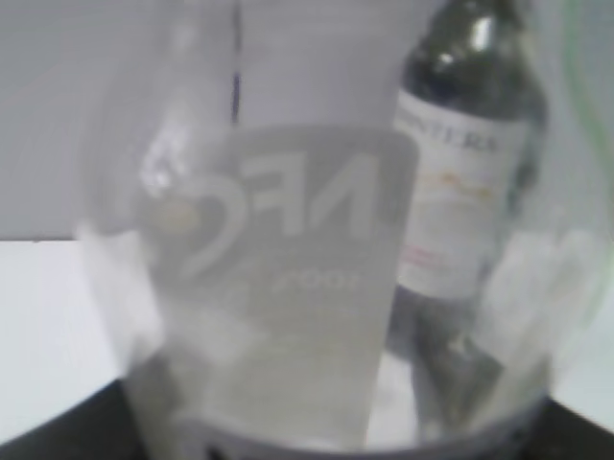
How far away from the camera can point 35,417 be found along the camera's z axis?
0.632ft

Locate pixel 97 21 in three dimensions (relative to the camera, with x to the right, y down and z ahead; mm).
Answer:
(-107, -98, 238)

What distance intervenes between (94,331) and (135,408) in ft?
0.588

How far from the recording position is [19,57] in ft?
0.787

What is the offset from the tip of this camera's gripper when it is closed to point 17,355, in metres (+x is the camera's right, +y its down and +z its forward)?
(-0.136, 0.031, 0.098)

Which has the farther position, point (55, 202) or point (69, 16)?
point (55, 202)

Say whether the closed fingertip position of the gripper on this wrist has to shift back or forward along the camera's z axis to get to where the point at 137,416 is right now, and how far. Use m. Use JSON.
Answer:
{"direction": "back", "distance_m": 0.048}

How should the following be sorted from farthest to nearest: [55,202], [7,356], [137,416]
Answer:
1. [55,202]
2. [7,356]
3. [137,416]

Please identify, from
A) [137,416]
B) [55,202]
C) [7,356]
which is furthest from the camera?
[55,202]

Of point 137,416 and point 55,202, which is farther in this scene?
point 55,202

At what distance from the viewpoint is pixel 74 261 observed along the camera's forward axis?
0.276 meters

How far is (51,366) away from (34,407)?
0.070 ft

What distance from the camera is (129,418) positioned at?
0.071 meters

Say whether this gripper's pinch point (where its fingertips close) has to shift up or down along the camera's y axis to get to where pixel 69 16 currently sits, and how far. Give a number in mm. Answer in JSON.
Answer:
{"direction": "up", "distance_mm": 131}

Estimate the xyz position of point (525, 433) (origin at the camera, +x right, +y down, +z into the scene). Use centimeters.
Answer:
(3.0, 3.1, 6.7)

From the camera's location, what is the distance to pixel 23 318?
0.777 ft

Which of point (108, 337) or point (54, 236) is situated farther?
point (54, 236)

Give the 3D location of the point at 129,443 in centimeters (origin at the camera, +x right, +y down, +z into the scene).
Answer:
(-2.4, 3.1, 6.4)

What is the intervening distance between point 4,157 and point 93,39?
0.089 meters

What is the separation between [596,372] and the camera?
233 mm

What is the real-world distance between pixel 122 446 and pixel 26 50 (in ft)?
0.786

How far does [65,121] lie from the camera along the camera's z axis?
0.264 meters

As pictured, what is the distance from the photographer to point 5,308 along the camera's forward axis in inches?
9.53

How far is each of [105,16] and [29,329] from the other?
159mm

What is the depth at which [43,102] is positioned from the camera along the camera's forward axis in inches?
10.06

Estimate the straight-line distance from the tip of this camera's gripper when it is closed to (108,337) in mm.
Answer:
151

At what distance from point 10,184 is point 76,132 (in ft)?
0.179
